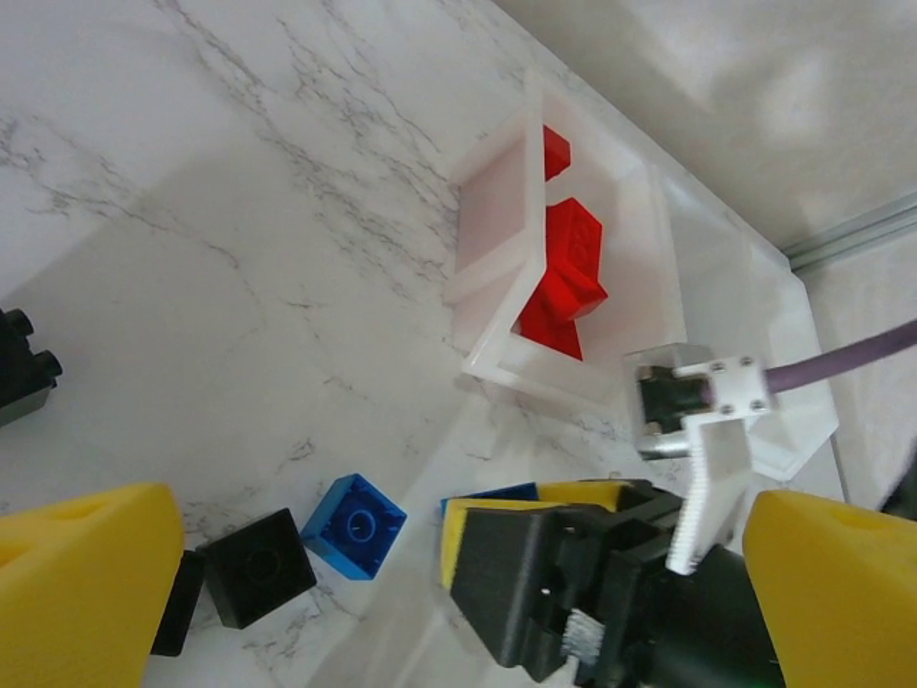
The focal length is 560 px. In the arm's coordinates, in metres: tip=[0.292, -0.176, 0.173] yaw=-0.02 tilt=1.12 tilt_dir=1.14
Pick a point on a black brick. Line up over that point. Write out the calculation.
Black brick: at (257, 565)
Where the gripper would land: (206, 558)
Error right in the picture ~ 0.019 m
Error up in the picture ~ -0.001 m
Picture right, in the arm's axes = (cos(yaw), sin(yaw)) = (cos(-0.02), sin(-0.02)) = (1.000, -0.020)
Picture up, in the arm's axes = (-sin(yaw), cos(yaw)) = (0.020, 1.000)
Move = error right * picture right + error up * picture up = 0.019 * (1.000, -0.020) + (-0.001) * (0.020, 1.000) = (0.019, -0.001) m
Target = tip + move = (0.292, -0.176) + (0.019, -0.001) = (0.311, -0.177) m
Length of the move = sqrt(0.019**2 + (-0.001)**2) = 0.019 m
Lined up before moving (within 0.02 m)? 0.019 < 0.02, so yes
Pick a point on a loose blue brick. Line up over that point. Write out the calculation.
Loose blue brick: at (354, 522)
Where the gripper would land: (206, 558)
Error right in the picture ~ 0.059 m
Error up in the picture ~ 0.019 m
Picture right, in the arm's axes = (cos(yaw), sin(yaw)) = (cos(-0.02), sin(-0.02)) = (1.000, -0.020)
Picture up, in the arm's axes = (-sin(yaw), cos(yaw)) = (0.020, 1.000)
Move = error right * picture right + error up * picture up = 0.059 * (1.000, -0.020) + 0.019 * (0.020, 1.000) = (0.059, 0.018) m
Target = tip + move = (0.292, -0.176) + (0.059, 0.018) = (0.351, -0.158) m
Length of the move = sqrt(0.059**2 + 0.018**2) = 0.062 m
Lined up before moving (within 0.02 m)? 0.062 >= 0.02, so no
